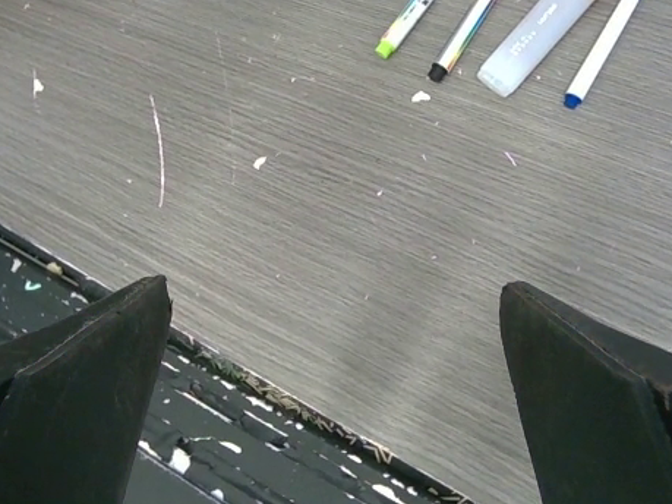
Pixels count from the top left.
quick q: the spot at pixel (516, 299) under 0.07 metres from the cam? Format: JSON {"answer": false}
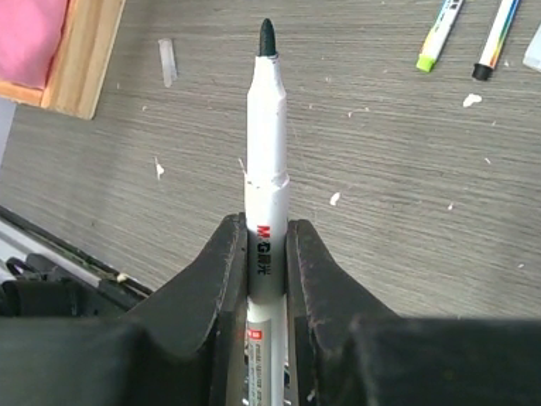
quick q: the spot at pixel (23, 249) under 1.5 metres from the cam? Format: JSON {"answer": true}
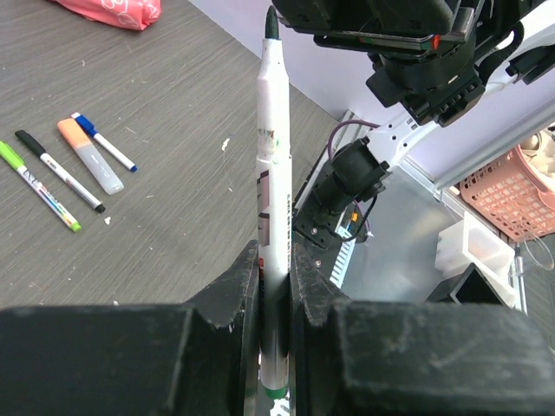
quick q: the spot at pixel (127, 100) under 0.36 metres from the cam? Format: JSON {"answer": false}
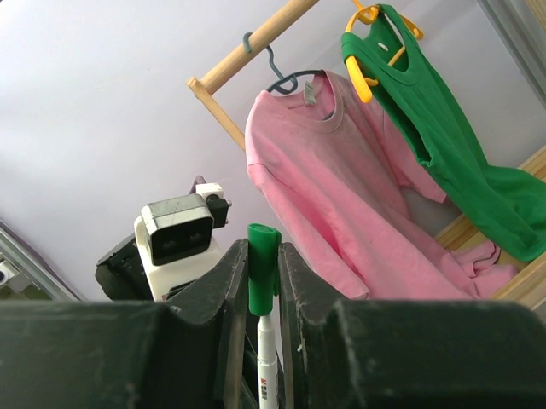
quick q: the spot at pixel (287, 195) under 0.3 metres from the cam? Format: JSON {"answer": false}
